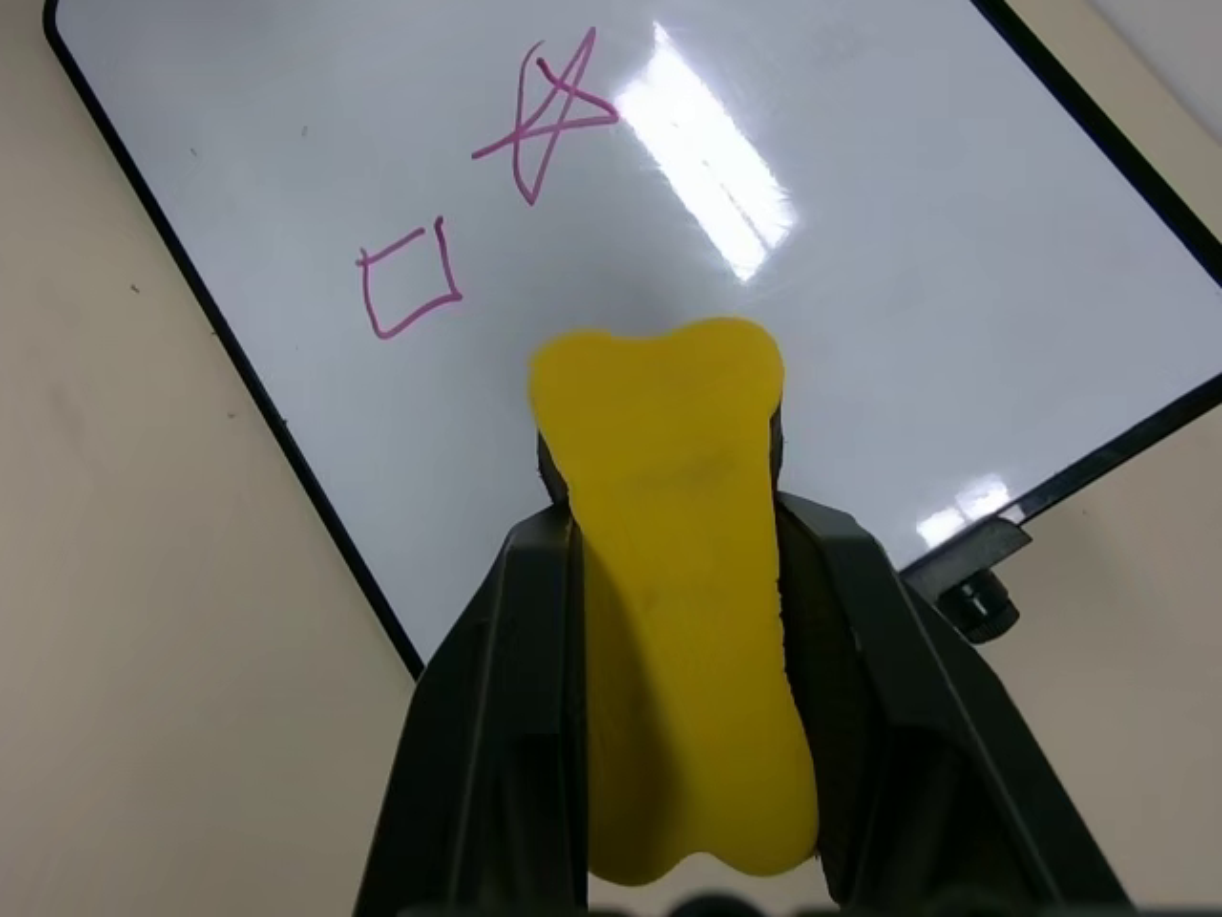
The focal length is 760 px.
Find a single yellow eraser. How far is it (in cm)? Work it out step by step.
Location: (676, 593)
Endpoints: (653, 337), (693, 853)
Size in pixels = sqrt((693 - 653)**2 + (853 - 337)**2) = 518 px
Real size ~ 5.7 cm
Depth = focal length * real size / size in pixels = 760 * 5.7 / 518 = 8.4 cm
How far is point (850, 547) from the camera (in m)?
0.077
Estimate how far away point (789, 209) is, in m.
0.166
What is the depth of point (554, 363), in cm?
9.3
